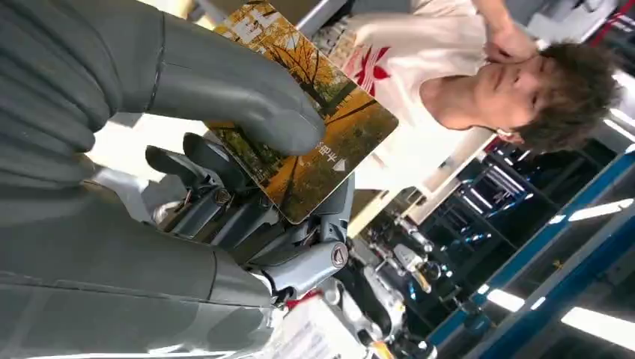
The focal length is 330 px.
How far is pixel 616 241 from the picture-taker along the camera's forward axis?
11.671 ft

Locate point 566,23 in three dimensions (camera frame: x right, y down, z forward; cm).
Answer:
(362.3, -231.6, 467.8)

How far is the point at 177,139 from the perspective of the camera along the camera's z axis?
2.061 ft

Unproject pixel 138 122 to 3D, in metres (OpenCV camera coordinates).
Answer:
(-0.300, -0.100, 0.539)

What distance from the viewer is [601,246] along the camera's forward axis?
357.4cm

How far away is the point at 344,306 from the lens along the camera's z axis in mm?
1842

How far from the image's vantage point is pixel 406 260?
430.2cm

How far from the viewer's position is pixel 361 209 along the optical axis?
2869 mm

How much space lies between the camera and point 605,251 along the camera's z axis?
3.58 metres

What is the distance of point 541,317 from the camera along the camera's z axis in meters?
3.69

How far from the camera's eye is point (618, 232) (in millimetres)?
3546
